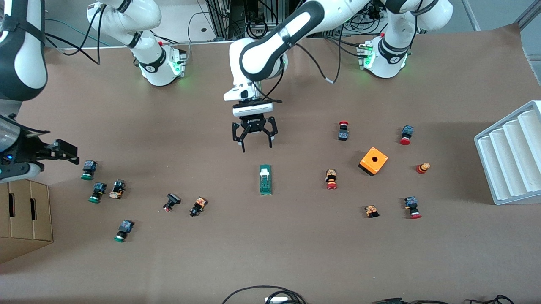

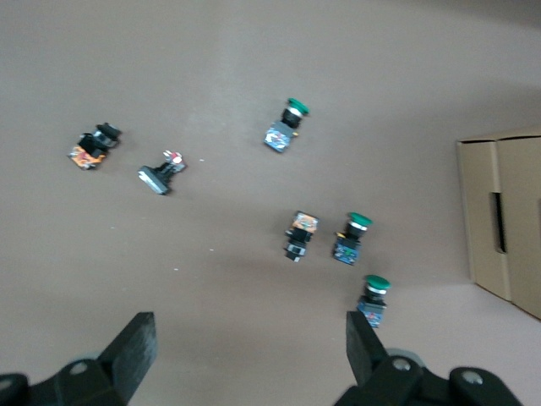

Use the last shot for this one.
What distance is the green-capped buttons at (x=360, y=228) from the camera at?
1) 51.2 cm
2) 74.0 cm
1)
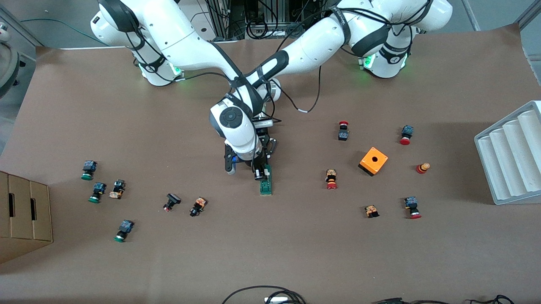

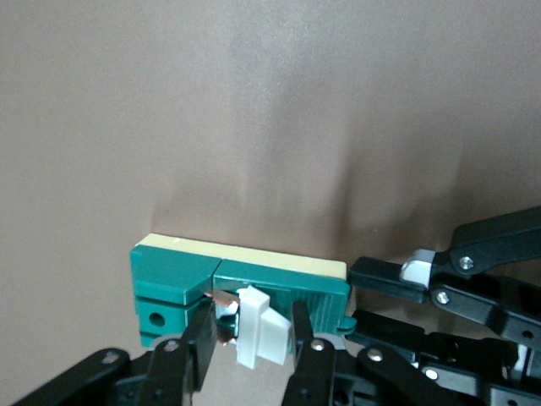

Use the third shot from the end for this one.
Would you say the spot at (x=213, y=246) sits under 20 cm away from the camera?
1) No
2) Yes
1)
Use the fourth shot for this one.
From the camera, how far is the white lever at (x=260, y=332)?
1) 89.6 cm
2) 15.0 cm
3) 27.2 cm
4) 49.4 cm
2)
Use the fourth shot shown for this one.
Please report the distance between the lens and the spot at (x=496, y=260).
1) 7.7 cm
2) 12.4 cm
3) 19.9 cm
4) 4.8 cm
2)
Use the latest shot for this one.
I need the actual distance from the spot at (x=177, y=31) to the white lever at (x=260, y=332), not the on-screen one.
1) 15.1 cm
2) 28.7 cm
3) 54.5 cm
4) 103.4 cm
1)
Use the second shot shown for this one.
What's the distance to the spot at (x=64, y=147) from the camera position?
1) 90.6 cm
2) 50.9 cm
2)
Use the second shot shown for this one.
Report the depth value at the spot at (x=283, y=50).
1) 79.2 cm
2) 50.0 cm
2)
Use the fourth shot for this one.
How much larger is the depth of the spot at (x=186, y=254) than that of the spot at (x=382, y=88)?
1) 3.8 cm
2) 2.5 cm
2)
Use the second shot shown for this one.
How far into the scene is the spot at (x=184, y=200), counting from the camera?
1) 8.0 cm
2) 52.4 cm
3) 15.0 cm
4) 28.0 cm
2)
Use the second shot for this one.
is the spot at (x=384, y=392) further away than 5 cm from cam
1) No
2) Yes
2)
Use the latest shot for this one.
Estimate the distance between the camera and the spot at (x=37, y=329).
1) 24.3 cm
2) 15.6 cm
1)
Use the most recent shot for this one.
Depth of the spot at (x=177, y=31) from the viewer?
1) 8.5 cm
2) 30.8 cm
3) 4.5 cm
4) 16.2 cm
4)
